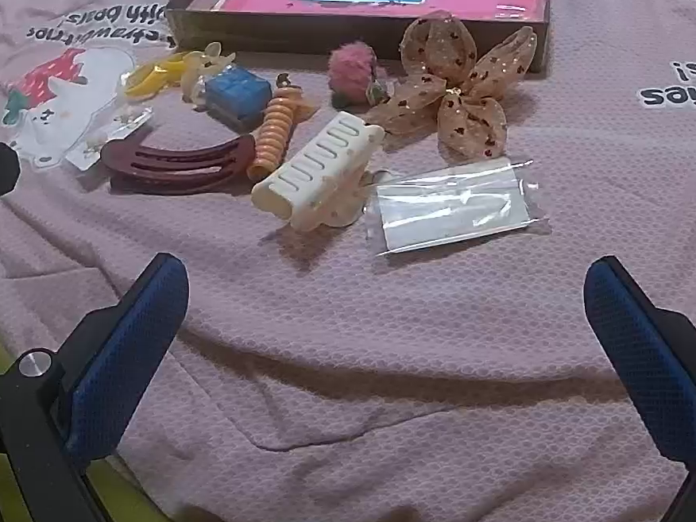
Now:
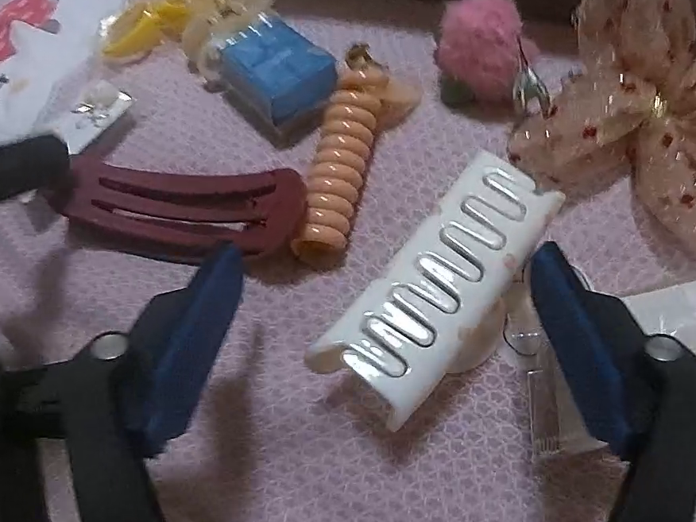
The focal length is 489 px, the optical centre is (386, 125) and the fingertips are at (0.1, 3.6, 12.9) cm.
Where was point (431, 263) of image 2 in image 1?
[311, 153]
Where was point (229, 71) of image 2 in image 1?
[211, 95]
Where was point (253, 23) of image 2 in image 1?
[224, 69]
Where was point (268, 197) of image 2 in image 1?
[235, 149]
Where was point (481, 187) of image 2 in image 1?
[337, 124]
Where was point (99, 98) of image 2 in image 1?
[130, 114]
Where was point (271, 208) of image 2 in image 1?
[237, 153]
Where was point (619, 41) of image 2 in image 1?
[426, 58]
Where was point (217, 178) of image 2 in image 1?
[206, 148]
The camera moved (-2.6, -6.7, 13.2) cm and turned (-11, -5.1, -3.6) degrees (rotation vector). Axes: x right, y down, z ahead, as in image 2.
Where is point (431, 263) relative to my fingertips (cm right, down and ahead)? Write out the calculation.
In image 1: (311, 153)
Lens distortion: small
Without the rotation = (311, 153) rotated by (11, 5.1, 3.6) degrees = (356, 55)
Disparity in y = 55 - 263 = -208 px
Pixels from centre = 55 - 125 = -70 px
Depth = (focal length * move down - pixels from centre * move ahead) / disparity = (489 * (-6.7) - (-70) * 13.2) / (-208) = (-3276.3 - (-924)) / (-208) = -2352.3 / (-208) = 11.3 cm
Right of the camera = (x - centre x) * depth / focal length = (431 - 386) * 11.3 / 489 = 1.0 cm
Down from the camera = (y - centre y) * depth / focal length = (263 - 125) * 11.3 / 489 = 3.2 cm
From the fingertips = (right, down, depth) - fingertips = (1.0, 3.2, 11.3) - (0.1, 3.6, 12.9) = (0.9, -0.4, -1.6) cm
Between the fingers? yes
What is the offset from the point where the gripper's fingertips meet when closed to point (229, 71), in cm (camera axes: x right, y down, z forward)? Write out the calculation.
In image 1: (211, 95)
Lens distortion: small
Without the rotation = (211, 95) rotated by (11, 5.1, 3.6) degrees = (259, -9)
Disparity in y = -9 - 71 = -80 px
Pixels from centre = -9 - 125 = -134 px
Depth = (focal length * move down - pixels from centre * move ahead) / disparity = (489 * (-6.7) - (-134) * 13.2) / (-80) = (-3276.3 - (-1768.8)) / (-80) = -1507.5 / (-80) = 18.8 cm
Right of the camera: about -6.3 cm
Down from the camera: about -2.2 cm
From the fingertips = (right, down, depth) - fingertips = (-6.3, -2.2, 18.8) - (0.1, 3.6, 12.9) = (-6.4, -5.8, 5.9) cm
Between the fingers? no
